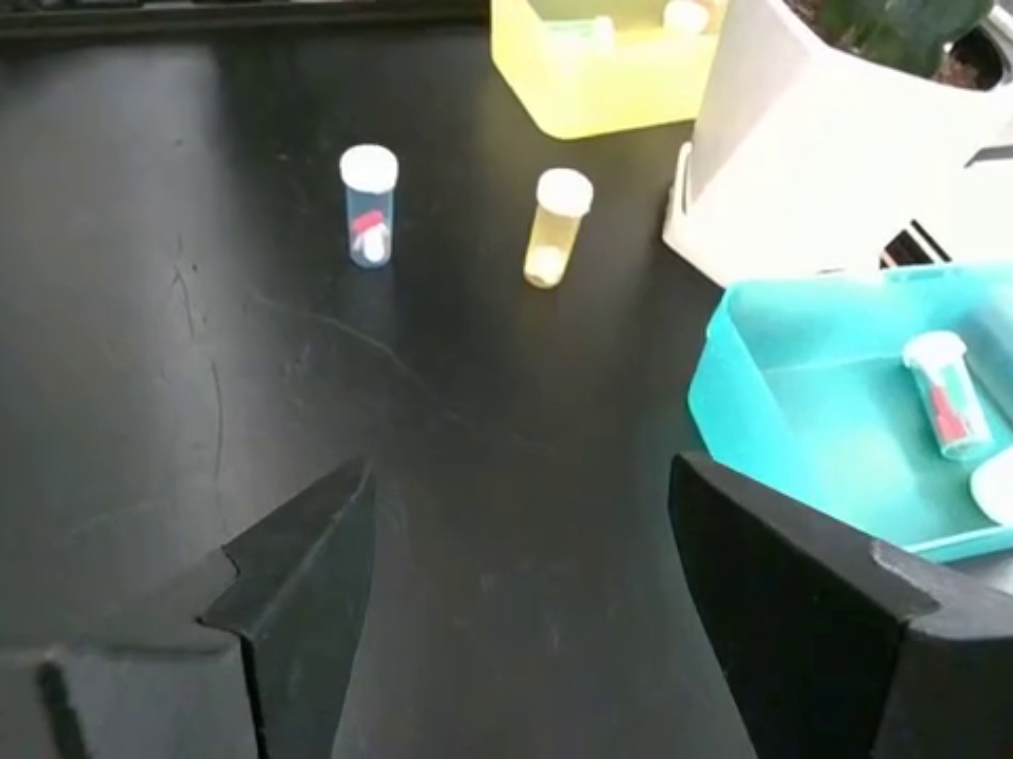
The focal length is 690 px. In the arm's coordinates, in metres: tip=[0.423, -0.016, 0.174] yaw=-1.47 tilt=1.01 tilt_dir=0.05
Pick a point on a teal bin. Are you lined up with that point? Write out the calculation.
Teal bin: pixel (803, 397)
Going straight down, the gripper lands at: (463, 718)
Error right in the image ≈ 0.169 m
Error up in the image ≈ 0.150 m
Image right, in the arm's axes = (cos(yaw), sin(yaw)) = (cos(-1.47), sin(-1.47)) = (0.101, -0.995)
Image up, in the arm's axes = (-sin(yaw), cos(yaw)) = (0.995, 0.101)
Move = error right · image right + error up · image up = 0.169 · (0.101, -0.995) + 0.150 · (0.995, 0.101) = (0.166, -0.153) m
New position = tip + move = (0.423, -0.016) + (0.166, -0.153) = (0.589, -0.169) m
Length of the move = √(0.166² + (-0.153)²) = 0.226 m
Lined up (within 0.02 m)? 0.226 ≥ 0.02, so no
